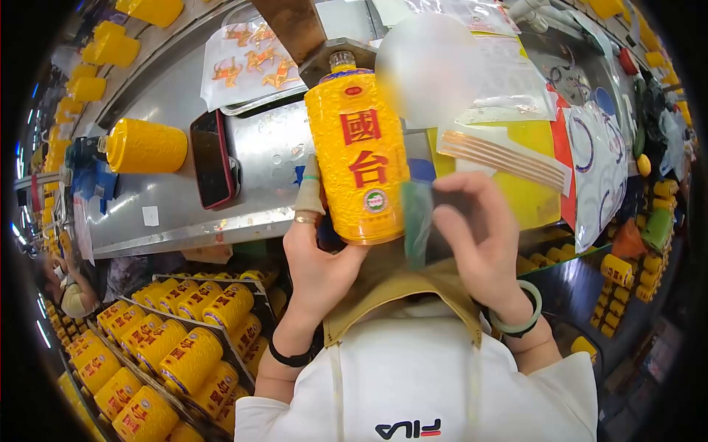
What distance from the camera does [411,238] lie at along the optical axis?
0.657 feet

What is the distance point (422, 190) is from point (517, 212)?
22.9cm

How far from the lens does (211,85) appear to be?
0.29m

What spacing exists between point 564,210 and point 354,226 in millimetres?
388

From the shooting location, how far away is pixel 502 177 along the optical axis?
289 millimetres

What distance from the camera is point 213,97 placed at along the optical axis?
29.0 cm

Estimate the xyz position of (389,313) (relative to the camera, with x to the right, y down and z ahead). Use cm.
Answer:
(3.8, 13.4, 28.5)

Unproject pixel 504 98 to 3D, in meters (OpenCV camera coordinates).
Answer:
(0.227, -0.184, 0.274)

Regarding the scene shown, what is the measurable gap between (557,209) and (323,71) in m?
0.42

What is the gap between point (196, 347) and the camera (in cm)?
29.9

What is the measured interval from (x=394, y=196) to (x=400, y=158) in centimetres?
3.6

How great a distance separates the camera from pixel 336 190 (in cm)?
20.0

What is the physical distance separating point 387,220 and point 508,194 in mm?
225

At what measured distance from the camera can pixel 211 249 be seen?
618mm

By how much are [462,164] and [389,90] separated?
0.477 feet

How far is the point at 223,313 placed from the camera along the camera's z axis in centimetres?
42.6

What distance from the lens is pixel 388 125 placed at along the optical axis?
0.596 feet

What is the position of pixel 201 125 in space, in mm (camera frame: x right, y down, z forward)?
(-282, -156, 304)
